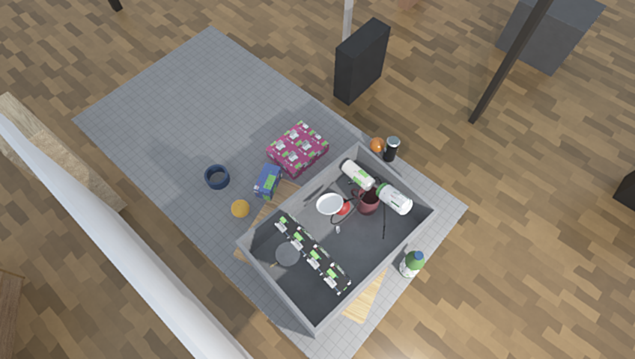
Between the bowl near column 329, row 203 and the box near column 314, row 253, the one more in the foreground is the box.
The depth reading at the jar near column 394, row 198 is 134 centimeters.
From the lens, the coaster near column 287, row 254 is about 142 centimeters away.
